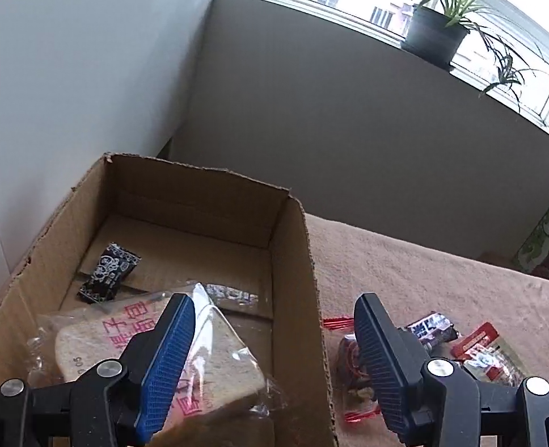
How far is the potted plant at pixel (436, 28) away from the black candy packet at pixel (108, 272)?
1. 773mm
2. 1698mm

1.

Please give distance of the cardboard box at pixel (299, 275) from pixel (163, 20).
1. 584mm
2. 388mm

2.

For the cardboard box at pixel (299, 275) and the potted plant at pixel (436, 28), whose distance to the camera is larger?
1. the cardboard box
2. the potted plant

2.

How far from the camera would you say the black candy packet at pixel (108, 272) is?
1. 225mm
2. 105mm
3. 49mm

1.

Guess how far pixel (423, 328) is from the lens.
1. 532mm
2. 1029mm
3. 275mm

3.

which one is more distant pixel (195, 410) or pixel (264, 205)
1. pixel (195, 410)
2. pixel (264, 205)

2.

